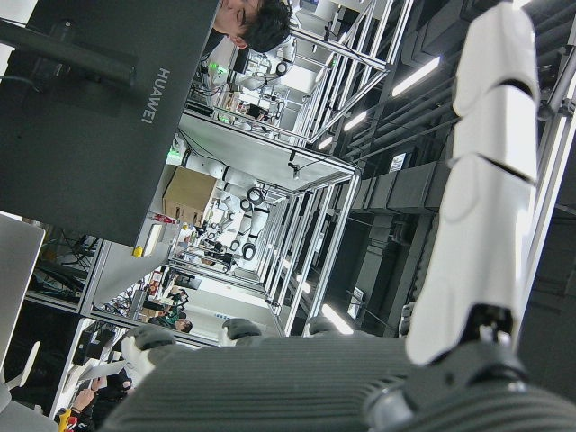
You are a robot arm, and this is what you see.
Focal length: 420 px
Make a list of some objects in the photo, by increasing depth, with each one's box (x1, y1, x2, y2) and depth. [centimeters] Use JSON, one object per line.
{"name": "black Huawei monitor", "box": [0, 0, 219, 246], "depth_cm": 74.6}
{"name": "silver laptop", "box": [0, 214, 45, 368], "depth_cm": 82.4}

